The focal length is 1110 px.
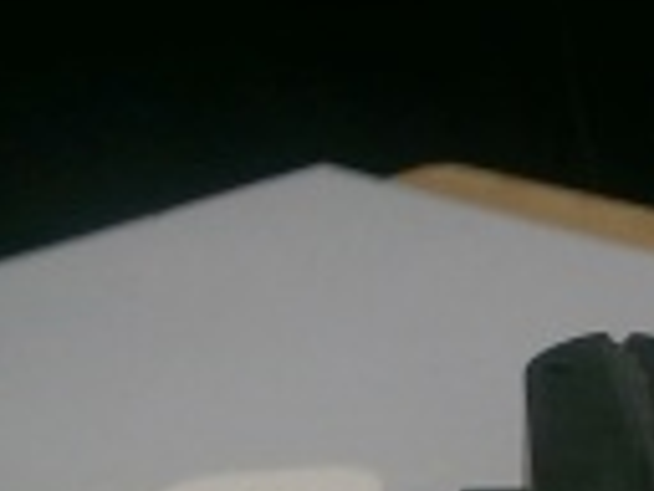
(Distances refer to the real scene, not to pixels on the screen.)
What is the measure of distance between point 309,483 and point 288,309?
22.1cm

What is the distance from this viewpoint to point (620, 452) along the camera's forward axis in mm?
84

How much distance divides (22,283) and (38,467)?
212mm

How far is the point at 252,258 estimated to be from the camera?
24.34 inches

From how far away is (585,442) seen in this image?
8.6cm

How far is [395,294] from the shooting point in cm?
54.5

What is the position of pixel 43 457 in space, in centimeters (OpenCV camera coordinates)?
(-10.3, 8.0, 42.7)

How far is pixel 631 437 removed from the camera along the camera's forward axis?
86mm

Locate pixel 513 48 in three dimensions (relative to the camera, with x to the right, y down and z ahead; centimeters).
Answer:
(27.3, -28.2, 161.6)

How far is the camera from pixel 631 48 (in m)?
1.622

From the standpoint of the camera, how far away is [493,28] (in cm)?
158.4

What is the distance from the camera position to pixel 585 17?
1614 millimetres

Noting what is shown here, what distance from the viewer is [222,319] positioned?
0.536m

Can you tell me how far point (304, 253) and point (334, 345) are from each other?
12.8 cm

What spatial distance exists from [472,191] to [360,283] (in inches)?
8.26

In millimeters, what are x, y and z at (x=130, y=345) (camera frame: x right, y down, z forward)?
(-87, 46, 521)
